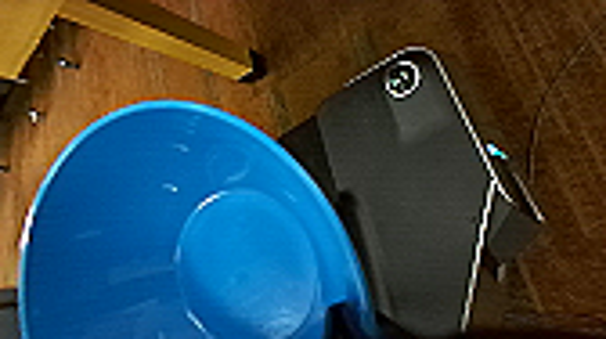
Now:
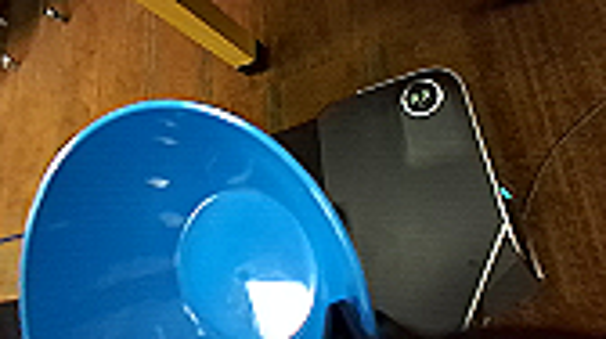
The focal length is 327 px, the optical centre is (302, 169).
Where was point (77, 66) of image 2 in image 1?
[96, 107]
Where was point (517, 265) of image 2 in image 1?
[512, 213]
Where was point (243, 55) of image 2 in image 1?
[239, 66]
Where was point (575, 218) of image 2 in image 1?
[578, 157]
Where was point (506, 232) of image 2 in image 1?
[495, 186]
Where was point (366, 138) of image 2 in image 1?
[360, 125]
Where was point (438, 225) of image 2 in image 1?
[436, 191]
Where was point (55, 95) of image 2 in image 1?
hidden
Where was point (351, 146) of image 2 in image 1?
[349, 134]
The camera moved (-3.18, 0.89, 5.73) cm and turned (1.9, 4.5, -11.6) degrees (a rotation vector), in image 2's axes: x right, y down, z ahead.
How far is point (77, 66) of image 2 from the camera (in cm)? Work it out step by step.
In image 1: (96, 107)
Lens distortion: small
Without the rotation = (96, 107) rotated by (-1.9, -4.5, 11.6) degrees = (77, 71)
Shift in y = 71 - 66 = 5 px, too small to triangulate
Depth ≈ 182.3 cm
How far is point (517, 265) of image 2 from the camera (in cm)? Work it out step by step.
In image 1: (512, 213)
Lens distortion: small
Without the rotation = (512, 213) rotated by (-1.9, -4.5, 11.6) degrees = (465, 259)
Shift in x = 465 - 517 = -52 px
Pixels from centre = 465 - 302 = 163 px
Depth = (focal length · move right - pixels from centre · move ahead) / shift = (327 · (-3.18) - 163 · 5.73) / (-52) = (-1039.86 - 933.99) / (-52) = -1973.85 / (-52) = 38.0 cm
